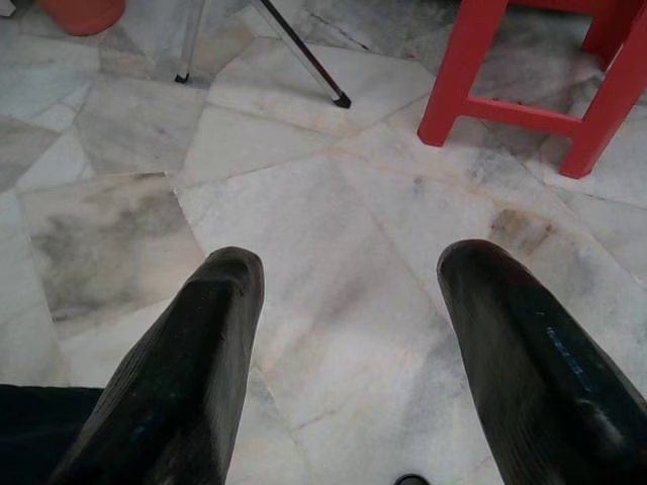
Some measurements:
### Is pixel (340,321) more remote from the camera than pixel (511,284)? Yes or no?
Yes.

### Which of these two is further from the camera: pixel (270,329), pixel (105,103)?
Pixel (105,103).

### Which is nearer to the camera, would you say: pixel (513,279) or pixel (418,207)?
Pixel (513,279).

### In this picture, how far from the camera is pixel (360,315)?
Roughly 73.0 cm.

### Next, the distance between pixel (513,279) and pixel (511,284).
Roughly 0.2 cm.

